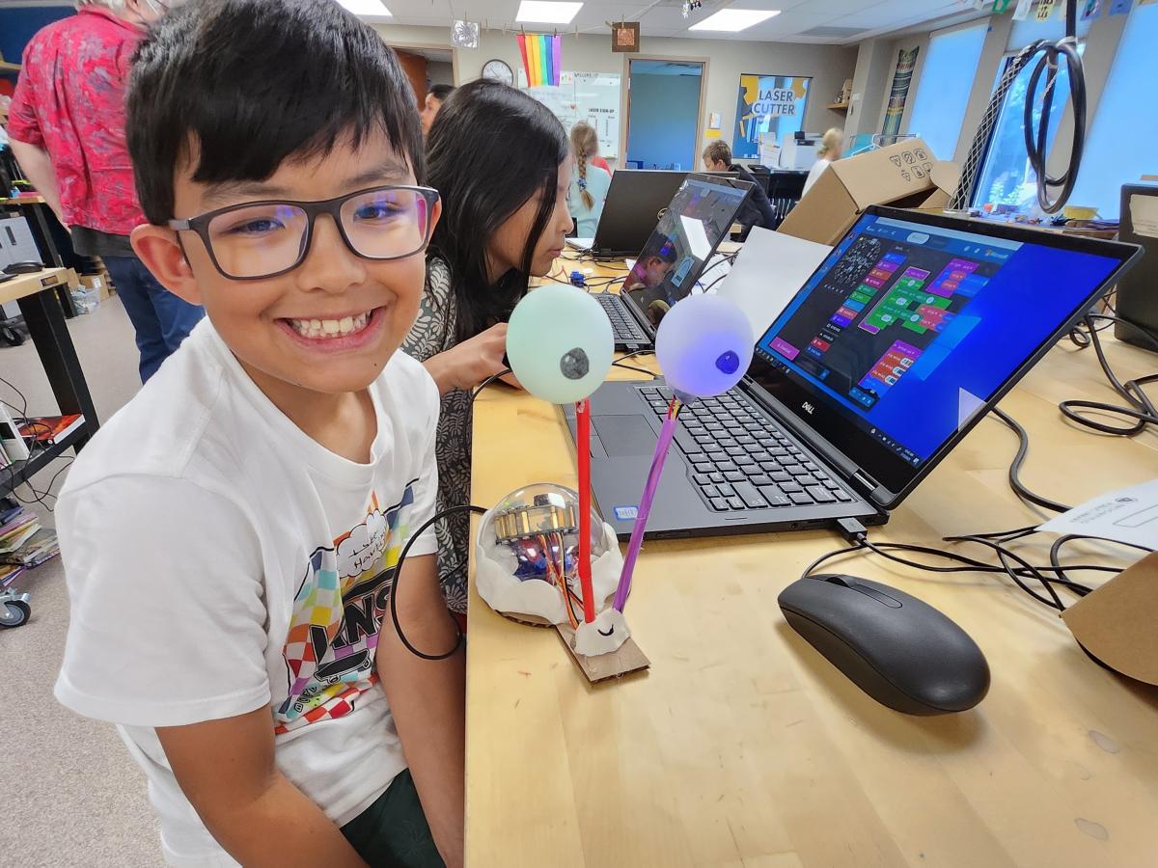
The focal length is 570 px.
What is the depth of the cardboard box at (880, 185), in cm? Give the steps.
Edges: (778, 230), (959, 169)
True size ≈ 36.8 cm
Size in the image = √((959 - 778)² + (230 - 169)²) = 191 px
Distance from the camera = focal length × true size / size in the image = 570 × 36.8 / 191 = 109.8 cm
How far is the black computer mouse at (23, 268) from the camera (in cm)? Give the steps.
Edges: (2, 270), (43, 265)
True size ≈ 11.2 cm
Size in the image = √((43 - 2)² + (270 - 265)²) = 41 px
Distance from the camera = focal length × true size / size in the image = 570 × 11.2 / 41 = 155.7 cm
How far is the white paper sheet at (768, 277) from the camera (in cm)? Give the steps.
Edges: (830, 246), (755, 338)
True size ≈ 20.3 cm
Size in the image = √((830 - 755)² + (338 - 246)²) = 119 px
Distance from the camera = focal length × true size / size in the image = 570 × 20.3 / 119 = 97.2 cm
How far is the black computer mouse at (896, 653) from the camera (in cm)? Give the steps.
Edges: (807, 576), (972, 708)
True size ≈ 15.2 cm
Size in the image = √((972 - 807)² + (708 - 576)²) = 211 px
Distance from the camera = focal length × true size / size in the image = 570 × 15.2 / 211 = 41.1 cm
